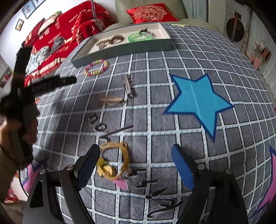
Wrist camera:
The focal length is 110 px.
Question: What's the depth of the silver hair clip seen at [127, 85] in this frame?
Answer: About 18.0 centimetres.

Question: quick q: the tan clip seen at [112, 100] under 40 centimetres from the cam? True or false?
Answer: True.

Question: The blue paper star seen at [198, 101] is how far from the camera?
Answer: About 14.7 centimetres.

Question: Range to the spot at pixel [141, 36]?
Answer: About 28.1 centimetres.

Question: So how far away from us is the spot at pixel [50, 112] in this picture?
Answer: About 21.5 centimetres.

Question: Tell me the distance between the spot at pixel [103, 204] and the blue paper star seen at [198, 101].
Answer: About 21.1 centimetres.

